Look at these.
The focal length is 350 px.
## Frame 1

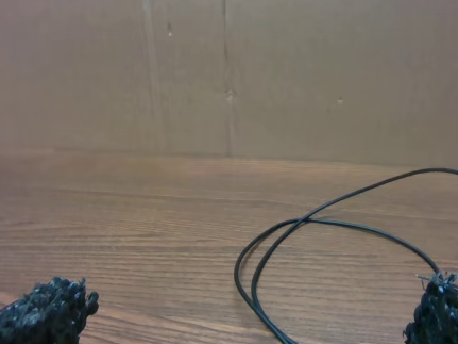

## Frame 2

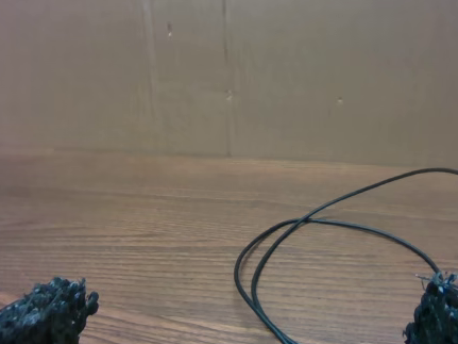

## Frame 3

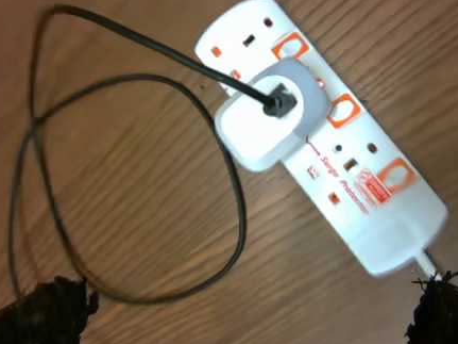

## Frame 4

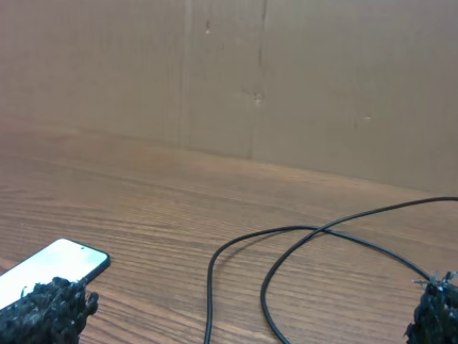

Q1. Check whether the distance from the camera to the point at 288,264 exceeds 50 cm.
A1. no

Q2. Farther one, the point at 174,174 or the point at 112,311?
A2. the point at 174,174

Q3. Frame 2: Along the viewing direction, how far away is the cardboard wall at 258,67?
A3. 58.0 cm

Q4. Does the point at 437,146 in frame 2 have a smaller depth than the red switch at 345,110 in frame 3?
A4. no

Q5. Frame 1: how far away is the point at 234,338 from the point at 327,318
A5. 8.4 cm

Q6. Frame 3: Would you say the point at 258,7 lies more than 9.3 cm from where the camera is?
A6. yes

